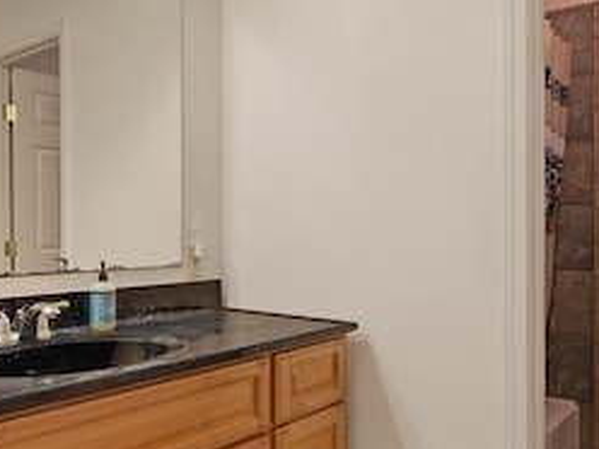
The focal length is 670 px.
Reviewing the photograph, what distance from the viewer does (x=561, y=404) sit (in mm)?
3099

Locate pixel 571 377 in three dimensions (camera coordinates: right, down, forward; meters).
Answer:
(1.22, 0.71, 3.20)

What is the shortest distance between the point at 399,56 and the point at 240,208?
73 centimetres

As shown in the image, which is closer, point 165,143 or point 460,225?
point 460,225

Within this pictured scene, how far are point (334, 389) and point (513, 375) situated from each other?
485 millimetres

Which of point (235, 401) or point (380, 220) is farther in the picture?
point (380, 220)

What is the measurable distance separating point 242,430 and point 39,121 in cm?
100

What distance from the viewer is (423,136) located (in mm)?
1866

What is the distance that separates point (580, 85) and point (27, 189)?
253 centimetres

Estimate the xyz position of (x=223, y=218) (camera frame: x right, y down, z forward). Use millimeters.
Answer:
(-275, -20, 2319)

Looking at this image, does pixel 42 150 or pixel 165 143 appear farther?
pixel 165 143

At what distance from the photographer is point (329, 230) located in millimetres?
2048

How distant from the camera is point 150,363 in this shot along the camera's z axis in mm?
1368

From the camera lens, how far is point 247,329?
185 cm

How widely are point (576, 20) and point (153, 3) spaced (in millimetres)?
2066

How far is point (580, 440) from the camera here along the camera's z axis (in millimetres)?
3124

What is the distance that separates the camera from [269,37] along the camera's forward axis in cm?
220

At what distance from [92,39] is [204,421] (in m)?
1.16

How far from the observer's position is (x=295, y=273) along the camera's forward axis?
2.12 m

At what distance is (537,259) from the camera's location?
1717 millimetres

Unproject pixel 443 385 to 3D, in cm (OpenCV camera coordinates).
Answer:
(37, 43, 183)
